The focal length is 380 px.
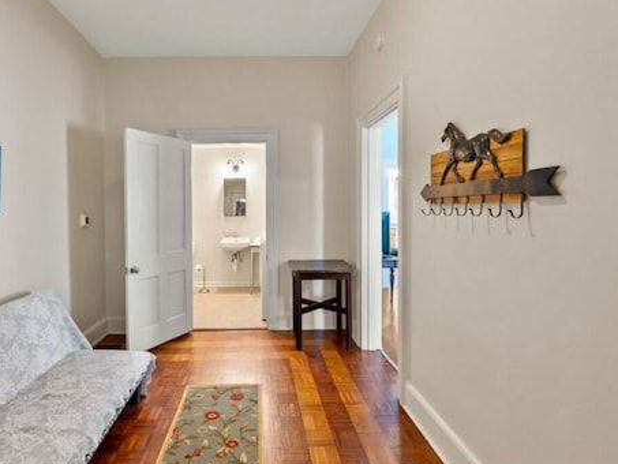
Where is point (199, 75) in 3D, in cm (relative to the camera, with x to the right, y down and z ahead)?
(-114, -162, 369)

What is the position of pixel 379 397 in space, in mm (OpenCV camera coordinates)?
(453, 1106, 2665)

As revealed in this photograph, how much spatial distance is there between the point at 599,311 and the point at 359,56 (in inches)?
117

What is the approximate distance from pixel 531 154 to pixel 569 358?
66cm

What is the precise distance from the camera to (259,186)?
6.09m

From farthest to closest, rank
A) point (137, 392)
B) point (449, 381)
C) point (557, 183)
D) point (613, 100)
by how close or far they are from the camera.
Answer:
point (137, 392), point (449, 381), point (557, 183), point (613, 100)

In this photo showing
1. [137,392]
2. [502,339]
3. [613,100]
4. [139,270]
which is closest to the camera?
[613,100]

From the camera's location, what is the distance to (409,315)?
96.6 inches

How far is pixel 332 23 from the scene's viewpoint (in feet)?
10.4

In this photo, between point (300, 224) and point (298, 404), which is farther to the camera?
point (300, 224)

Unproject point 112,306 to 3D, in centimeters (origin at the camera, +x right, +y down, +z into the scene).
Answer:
(-204, 77, 368)

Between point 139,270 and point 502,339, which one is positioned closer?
point 502,339

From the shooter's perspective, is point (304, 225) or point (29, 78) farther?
point (304, 225)

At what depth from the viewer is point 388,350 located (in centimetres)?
360

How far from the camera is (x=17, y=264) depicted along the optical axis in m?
2.21

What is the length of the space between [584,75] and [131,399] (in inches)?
110

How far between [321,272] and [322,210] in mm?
769

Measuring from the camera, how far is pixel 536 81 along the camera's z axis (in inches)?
53.4

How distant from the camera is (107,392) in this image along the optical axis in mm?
1884

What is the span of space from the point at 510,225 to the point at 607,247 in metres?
0.39

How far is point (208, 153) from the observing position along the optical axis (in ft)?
19.3

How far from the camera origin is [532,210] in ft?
4.61

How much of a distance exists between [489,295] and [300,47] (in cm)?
293
